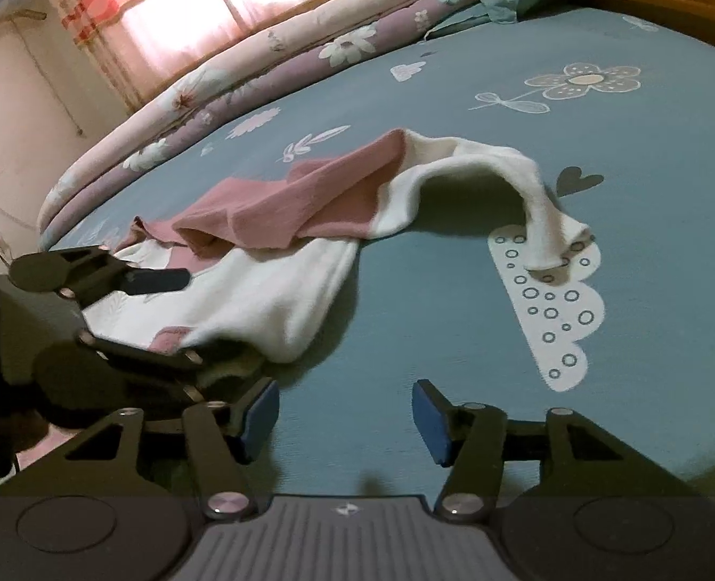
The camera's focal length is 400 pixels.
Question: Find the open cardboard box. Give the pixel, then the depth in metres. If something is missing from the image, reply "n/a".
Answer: n/a

